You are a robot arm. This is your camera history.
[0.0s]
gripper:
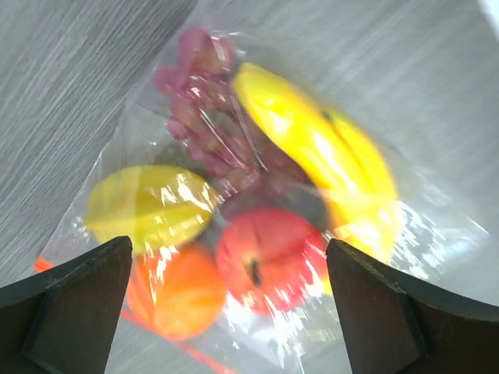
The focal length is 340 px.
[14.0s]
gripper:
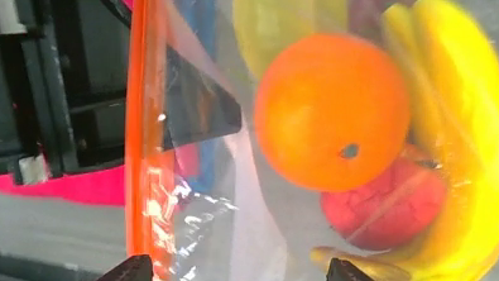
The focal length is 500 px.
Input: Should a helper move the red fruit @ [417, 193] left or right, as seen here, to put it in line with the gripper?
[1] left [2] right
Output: [1]
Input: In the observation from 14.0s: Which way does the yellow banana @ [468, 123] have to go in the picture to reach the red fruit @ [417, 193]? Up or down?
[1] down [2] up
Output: [1]
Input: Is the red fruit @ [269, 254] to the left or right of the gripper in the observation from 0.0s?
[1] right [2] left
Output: [1]
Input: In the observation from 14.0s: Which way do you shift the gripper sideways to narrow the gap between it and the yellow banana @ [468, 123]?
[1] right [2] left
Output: [1]
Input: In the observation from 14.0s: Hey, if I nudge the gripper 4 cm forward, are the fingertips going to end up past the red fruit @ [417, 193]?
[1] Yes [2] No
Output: [2]
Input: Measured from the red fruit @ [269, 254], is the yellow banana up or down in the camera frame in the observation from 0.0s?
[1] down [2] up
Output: [2]
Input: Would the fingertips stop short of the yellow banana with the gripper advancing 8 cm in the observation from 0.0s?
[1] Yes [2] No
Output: [2]
